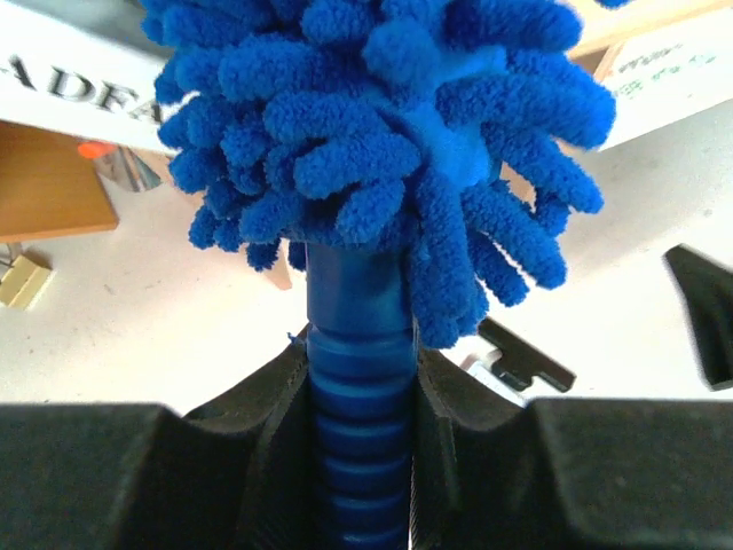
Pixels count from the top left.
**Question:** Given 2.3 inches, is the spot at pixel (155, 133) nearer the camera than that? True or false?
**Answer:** False

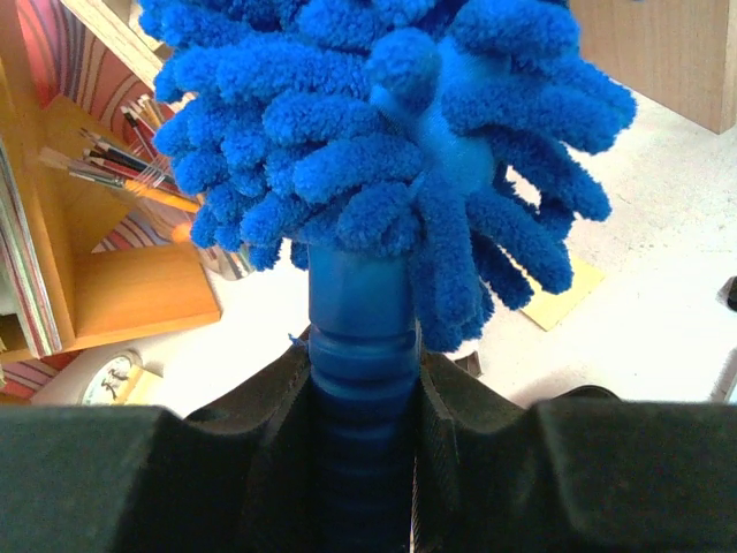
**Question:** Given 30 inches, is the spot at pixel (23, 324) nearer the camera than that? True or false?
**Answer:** True

